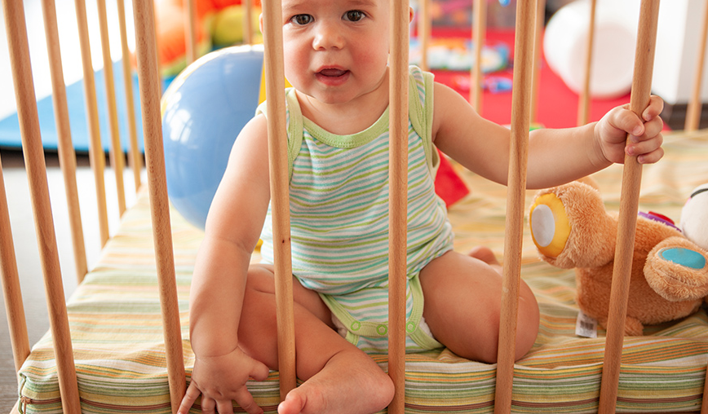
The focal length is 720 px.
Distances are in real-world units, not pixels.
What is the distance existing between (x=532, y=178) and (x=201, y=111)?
0.53 metres

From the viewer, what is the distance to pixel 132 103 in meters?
1.31

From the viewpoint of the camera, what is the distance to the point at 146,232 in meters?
1.21

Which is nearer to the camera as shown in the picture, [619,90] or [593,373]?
[593,373]

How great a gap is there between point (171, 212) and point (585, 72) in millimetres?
842

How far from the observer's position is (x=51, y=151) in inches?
77.3

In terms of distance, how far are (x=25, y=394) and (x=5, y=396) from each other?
0.19 metres

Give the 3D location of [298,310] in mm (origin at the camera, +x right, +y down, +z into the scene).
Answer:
(-63, 118, 827)

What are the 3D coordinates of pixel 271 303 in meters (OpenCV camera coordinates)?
(-0.09, 0.11, 0.81)

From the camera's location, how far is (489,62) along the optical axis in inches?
113

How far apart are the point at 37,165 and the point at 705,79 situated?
6.88ft

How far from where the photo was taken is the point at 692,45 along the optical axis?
220 centimetres

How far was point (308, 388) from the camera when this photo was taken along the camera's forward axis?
71 cm

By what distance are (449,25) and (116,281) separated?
292 centimetres

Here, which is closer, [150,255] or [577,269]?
[577,269]

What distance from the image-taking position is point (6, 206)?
0.72 meters

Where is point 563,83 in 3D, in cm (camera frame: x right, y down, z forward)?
(81, -48, 277)

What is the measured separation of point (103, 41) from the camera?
121 centimetres

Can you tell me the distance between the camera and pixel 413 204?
87 cm

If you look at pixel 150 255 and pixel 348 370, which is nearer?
pixel 348 370

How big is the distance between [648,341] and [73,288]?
943mm

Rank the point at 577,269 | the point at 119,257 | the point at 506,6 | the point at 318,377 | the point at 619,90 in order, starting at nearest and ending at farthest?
1. the point at 318,377
2. the point at 577,269
3. the point at 119,257
4. the point at 619,90
5. the point at 506,6

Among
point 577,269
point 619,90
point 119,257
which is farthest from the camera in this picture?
point 619,90
